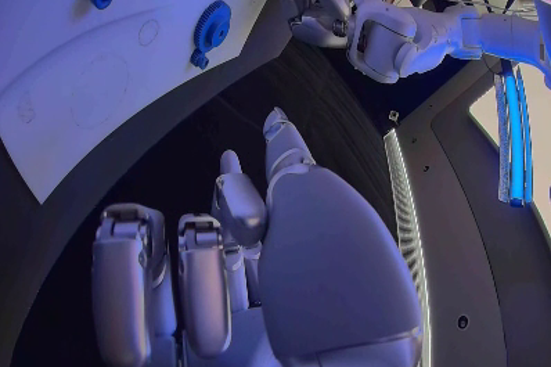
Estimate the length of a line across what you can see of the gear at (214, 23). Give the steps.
Actual size ≈ 5.8 cm
Edge pixels: (202, 50), (225, 2)
Apparent size = sqrt((225 - 202)^2 + (50 - 2)^2) = 53 px
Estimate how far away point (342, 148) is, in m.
1.530
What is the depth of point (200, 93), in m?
0.348
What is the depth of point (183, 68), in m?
0.218
